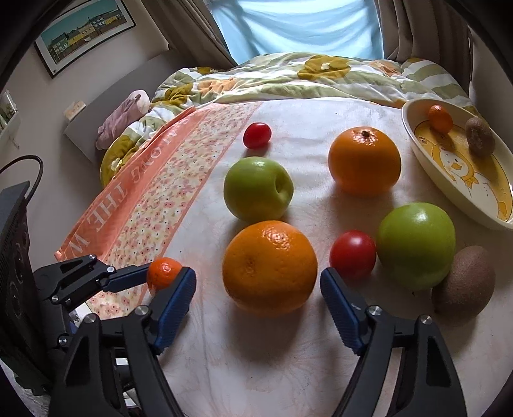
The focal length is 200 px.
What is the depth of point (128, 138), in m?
0.775
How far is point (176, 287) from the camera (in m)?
0.089
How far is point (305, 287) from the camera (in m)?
0.097
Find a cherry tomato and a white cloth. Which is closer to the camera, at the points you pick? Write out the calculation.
Cherry tomato: at (257, 135), depth ≈ 20.8 cm
White cloth: at (230, 362), depth ≈ 11.0 cm
Comparison: 11.0 < 20.8
Closer: white cloth
